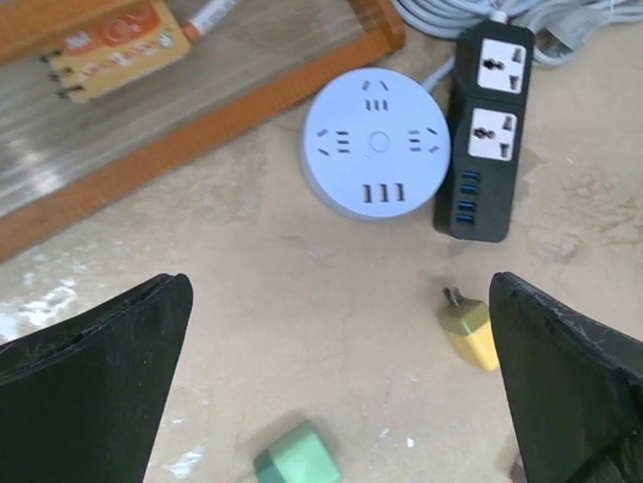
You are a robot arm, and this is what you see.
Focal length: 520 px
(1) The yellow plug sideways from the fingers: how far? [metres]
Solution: It comes to 0.078 meters to the right.
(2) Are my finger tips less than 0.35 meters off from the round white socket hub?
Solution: Yes
